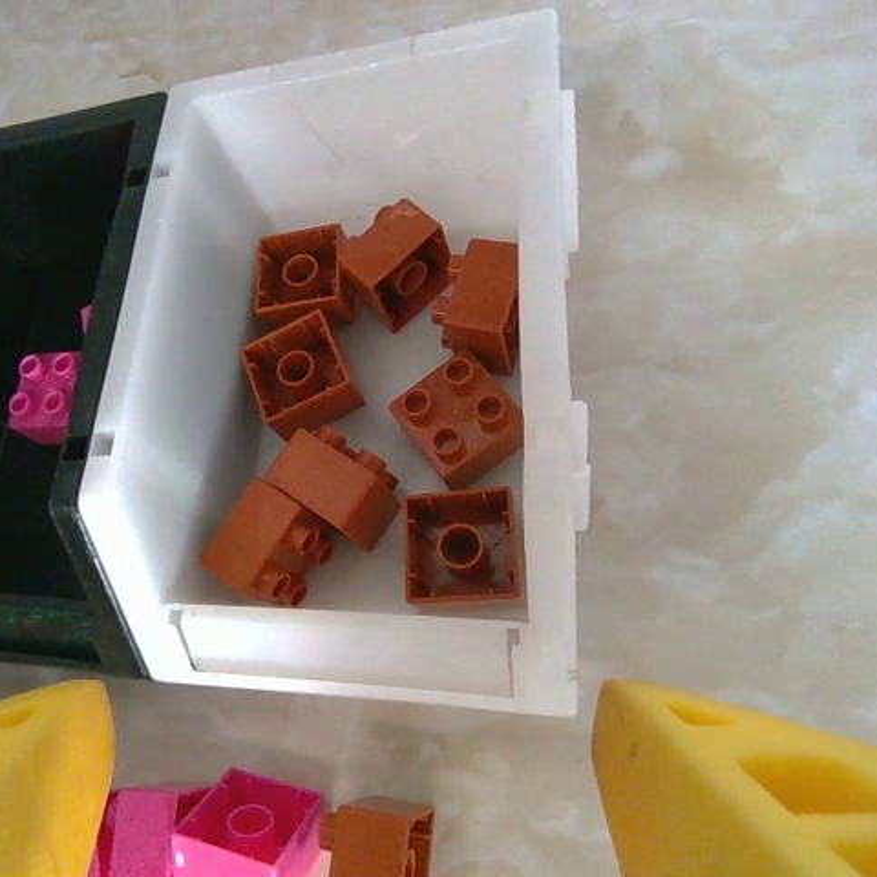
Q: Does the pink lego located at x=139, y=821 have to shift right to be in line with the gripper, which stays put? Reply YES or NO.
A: YES
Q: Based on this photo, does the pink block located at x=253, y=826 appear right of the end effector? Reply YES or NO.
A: NO
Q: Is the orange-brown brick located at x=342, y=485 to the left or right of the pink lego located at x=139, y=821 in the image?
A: Right
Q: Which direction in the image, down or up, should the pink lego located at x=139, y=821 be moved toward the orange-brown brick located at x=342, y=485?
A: Up
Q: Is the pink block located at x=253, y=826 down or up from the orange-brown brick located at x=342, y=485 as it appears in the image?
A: Down
